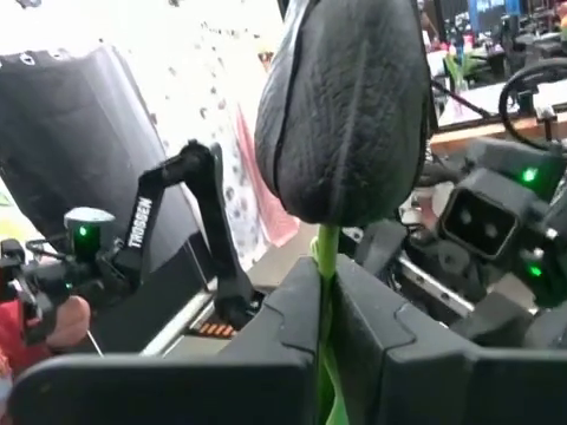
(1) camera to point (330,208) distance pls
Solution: 8.5 centimetres
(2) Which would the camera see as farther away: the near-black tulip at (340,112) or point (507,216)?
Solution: point (507,216)
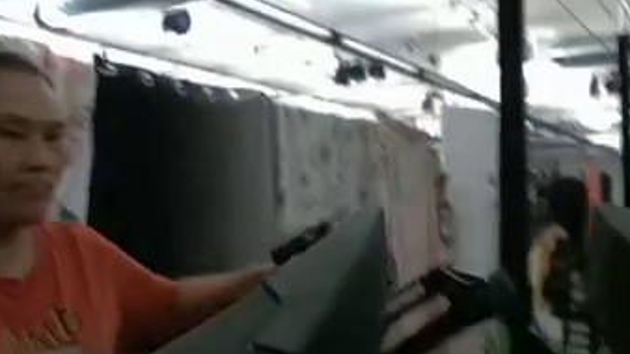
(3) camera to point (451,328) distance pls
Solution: 82.4 centimetres
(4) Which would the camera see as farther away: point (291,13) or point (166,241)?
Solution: point (291,13)
